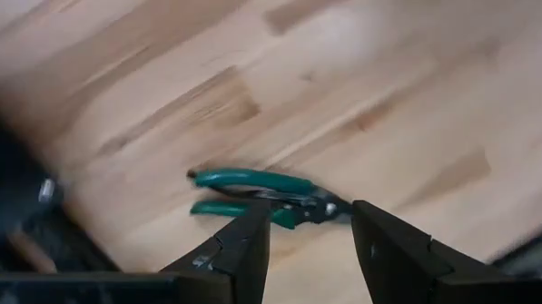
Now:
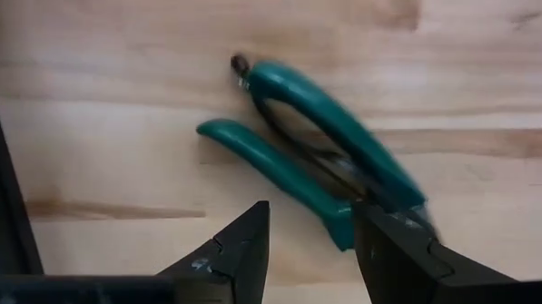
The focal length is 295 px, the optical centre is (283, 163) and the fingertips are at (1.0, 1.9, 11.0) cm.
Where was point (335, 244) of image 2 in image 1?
[282, 228]
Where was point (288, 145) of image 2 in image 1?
[236, 196]
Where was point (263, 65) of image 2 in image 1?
[200, 174]
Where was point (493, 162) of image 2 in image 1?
[346, 143]
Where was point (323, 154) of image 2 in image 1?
[253, 192]
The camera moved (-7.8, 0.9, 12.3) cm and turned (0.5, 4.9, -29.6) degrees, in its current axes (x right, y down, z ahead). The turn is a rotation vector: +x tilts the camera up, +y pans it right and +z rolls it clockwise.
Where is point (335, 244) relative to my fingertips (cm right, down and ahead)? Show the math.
Same point in image 1: (282, 228)
Lens distortion: small
With the camera's turn undone = (282, 228) rotated by (-0.5, -4.9, 29.6) degrees = (225, 216)
Parallax in x = 225 − 335 = -110 px
Pixels from centre = 225 − 283 = -58 px
Depth = (focal length × move right − pixels from centre × move ahead) ÷ parallax = (295 × (-7.8) − (-58) × 12.3) ÷ (-110) = (-2301 − (-713.4)) ÷ (-110) = -1587.6 ÷ (-110) = 14.4 cm
Right of the camera = (x − centre x) × depth ÷ focal length = (335 − 283) × 14.4 ÷ 295 = 2.5 cm
Down from the camera = (y − centre y) × depth ÷ focal length = (244 − 163) × 14.4 ÷ 295 = 4.0 cm
From the fingertips = (right, down, depth) − fingertips = (2.5, 4.0, 14.4) − (1.0, 1.9, 11.0) = (1.5, 2.1, 3.4) cm
Between the fingers? no
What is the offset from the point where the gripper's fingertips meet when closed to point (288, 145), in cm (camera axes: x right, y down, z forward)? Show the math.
Same point in image 1: (236, 196)
Lens distortion: small
With the camera's turn undone = (236, 196) rotated by (-0.5, -4.9, 29.6) degrees = (200, 165)
Parallax in x = 200 − 288 = -88 px
Pixels from centre = 200 − 283 = -83 px
Depth = (focal length × move right − pixels from centre × move ahead) ÷ parallax = (295 × (-7.8) − (-83) × 12.3) ÷ (-88) = (-2301 − (-1020.9)) ÷ (-88) = -1280.1 ÷ (-88) = 14.5 cm
Right of the camera = (x − centre x) × depth ÷ focal length = (288 − 283) × 14.5 ÷ 295 = 0.2 cm
Down from the camera = (y − centre y) × depth ÷ focal length = (145 − 163) × 14.5 ÷ 295 = -0.9 cm
From the fingertips = (right, down, depth) − fingertips = (0.2, -0.9, 14.5) − (1.0, 1.9, 11.0) = (-0.8, -2.8, 3.5) cm
Between the fingers? no
